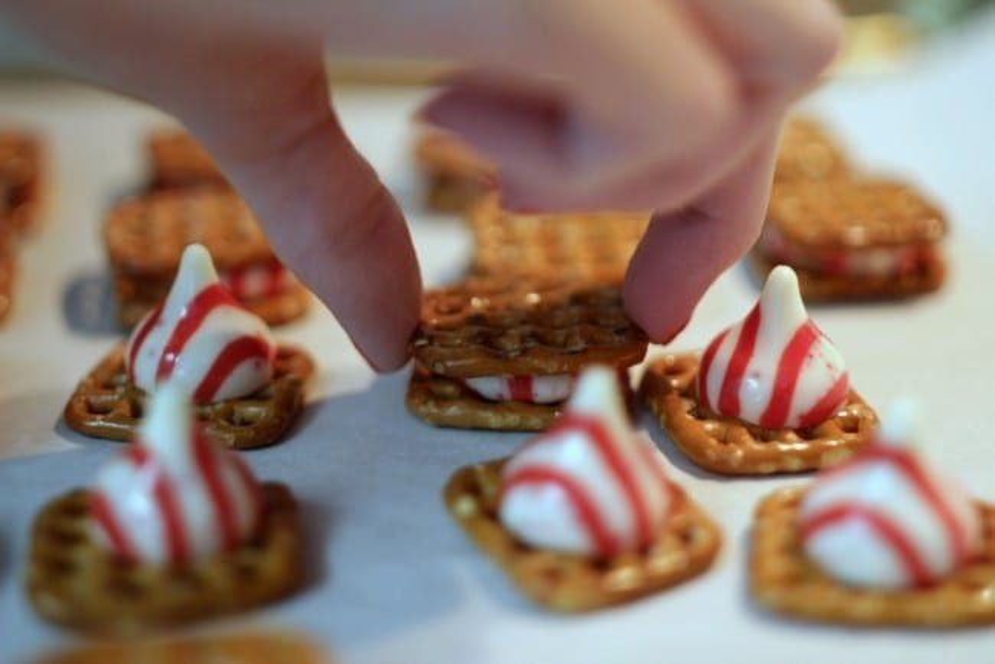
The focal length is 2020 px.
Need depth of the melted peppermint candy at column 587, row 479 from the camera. Maybe 0.231 metres.
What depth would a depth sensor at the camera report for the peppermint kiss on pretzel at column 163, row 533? Around 0.229 metres.
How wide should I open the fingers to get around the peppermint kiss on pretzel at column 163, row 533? About 0.031 metres.
